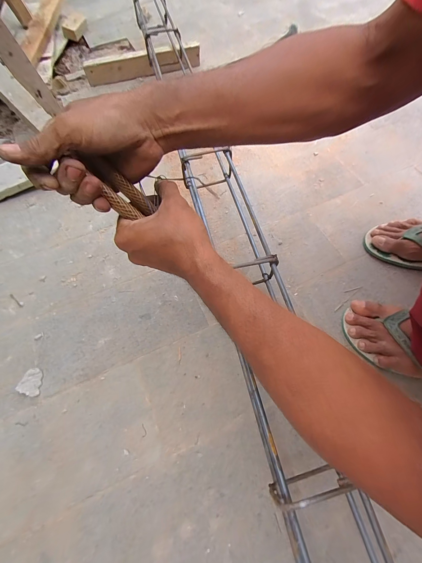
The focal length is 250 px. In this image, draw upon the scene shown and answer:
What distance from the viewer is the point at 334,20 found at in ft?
3.237

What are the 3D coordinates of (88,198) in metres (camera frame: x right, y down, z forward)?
(-0.121, -0.081, 0.247)

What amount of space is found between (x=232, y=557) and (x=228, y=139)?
1.645 feet

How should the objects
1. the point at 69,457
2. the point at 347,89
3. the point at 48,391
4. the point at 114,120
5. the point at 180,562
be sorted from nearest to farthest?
the point at 114,120, the point at 347,89, the point at 180,562, the point at 69,457, the point at 48,391

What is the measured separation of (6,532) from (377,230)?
0.761 m

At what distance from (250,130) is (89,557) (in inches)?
21.71

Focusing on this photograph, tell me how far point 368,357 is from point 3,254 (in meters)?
0.734

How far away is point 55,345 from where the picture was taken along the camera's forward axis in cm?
44.3

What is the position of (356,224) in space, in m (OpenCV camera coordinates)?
(0.311, -0.122, 0.536)

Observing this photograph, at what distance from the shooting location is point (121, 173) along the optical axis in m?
0.272

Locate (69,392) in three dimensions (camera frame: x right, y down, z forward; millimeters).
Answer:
(-230, 181, 408)

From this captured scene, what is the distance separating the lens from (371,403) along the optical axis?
0.177 m

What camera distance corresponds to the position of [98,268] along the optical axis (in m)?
0.513

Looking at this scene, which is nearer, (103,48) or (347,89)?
(347,89)

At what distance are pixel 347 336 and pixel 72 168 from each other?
450mm

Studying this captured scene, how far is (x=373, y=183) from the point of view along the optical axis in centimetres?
58.5

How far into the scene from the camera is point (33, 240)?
1.800 ft

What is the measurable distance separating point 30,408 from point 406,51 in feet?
2.086

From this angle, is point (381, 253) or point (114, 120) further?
point (381, 253)

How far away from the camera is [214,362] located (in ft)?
1.379

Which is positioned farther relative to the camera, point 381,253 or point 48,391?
point 381,253

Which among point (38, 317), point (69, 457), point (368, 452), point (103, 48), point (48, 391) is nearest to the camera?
point (368, 452)

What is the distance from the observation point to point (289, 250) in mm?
514
